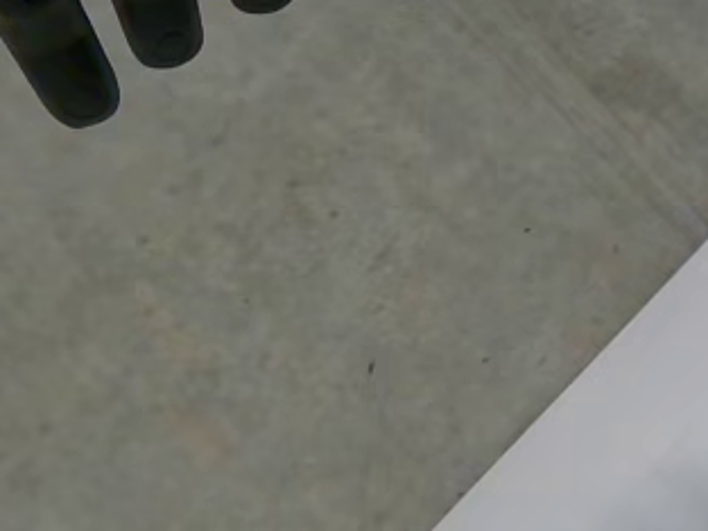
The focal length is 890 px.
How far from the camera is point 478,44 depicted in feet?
1.792

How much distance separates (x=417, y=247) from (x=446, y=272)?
0.024 meters

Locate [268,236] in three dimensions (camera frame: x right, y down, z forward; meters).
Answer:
(-0.051, -0.017, 0.547)

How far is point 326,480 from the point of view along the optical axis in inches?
21.90

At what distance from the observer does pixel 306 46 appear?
1.779 feet

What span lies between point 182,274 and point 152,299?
23 mm

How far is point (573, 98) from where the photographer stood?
0.550 m

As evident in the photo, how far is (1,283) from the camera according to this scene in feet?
1.779

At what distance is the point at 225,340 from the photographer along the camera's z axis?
0.549m

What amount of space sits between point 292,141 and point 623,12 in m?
0.219

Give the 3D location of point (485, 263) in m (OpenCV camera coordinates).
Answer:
(0.083, -0.001, 0.553)

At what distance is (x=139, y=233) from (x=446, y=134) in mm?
195

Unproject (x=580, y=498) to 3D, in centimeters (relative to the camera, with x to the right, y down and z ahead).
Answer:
(11.1, 11.5, 42.3)

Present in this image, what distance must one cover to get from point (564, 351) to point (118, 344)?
0.276m

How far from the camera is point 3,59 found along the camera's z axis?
0.536 m

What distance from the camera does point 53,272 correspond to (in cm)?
54.3

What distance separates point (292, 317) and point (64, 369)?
14.0 centimetres

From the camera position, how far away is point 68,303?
544 millimetres
